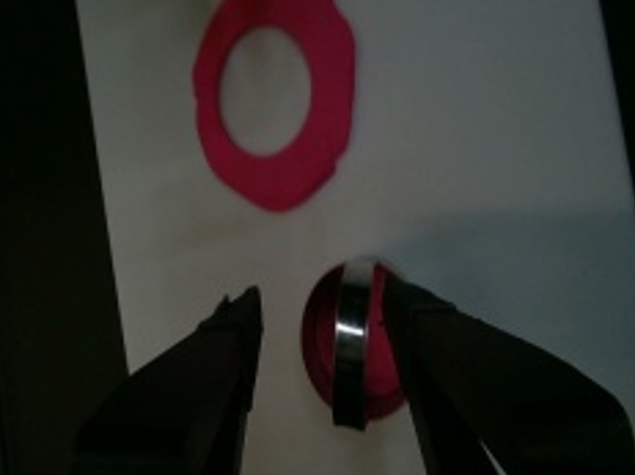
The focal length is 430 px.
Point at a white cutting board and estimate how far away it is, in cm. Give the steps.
Location: (485, 160)
Endpoints: (111, 222), (622, 150)
Size in pixels = √((622 - 111)² + (222 - 150)²) = 516 px
Real size ≈ 25.2 cm
Distance = focal length · real size / size in pixels = 430 · 25.2 / 516 = 21.0 cm
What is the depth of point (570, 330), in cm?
18.5
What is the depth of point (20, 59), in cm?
26.5
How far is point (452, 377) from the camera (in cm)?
9.4
